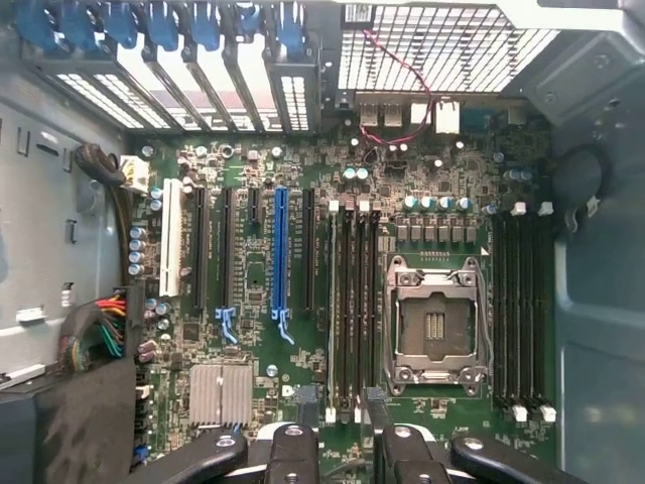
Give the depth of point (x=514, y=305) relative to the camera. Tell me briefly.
Maybe 296 mm.

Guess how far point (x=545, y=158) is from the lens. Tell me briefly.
307 mm, roughly.

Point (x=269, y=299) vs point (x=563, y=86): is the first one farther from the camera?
yes

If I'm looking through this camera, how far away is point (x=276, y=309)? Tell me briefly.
It's roughly 290 mm from the lens.

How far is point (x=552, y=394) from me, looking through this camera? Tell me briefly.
About 294 mm.

